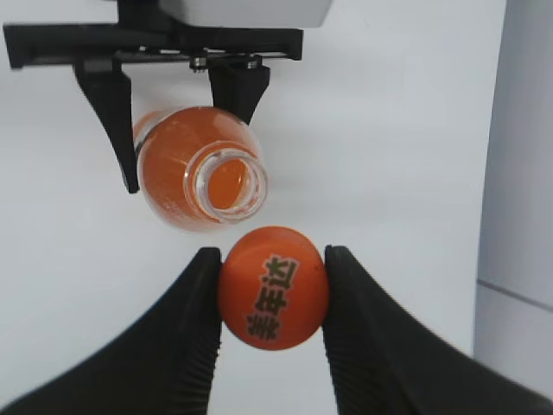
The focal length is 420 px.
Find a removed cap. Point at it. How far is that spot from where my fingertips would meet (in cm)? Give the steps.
Where the fingertips would meet: pixel (274, 280), depth ≈ 12.1 cm
Removed cap: pixel (272, 286), depth ≈ 10.2 cm
Ahead = object depth - fingertip depth = 10.2 - 12.1 = -1.9 cm
Right of the fingertips ≈ 0.0 cm
Down from the fingertips ≈ -0.3 cm
Distance = sqrt(ahead^2 + right^2 + down^2) = sqrt((-1.9)^2 + 0.0^2 + (-0.3)^2) = 1.9 cm
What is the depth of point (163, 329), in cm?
7.9
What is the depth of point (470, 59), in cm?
46.1
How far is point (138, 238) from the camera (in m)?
0.370
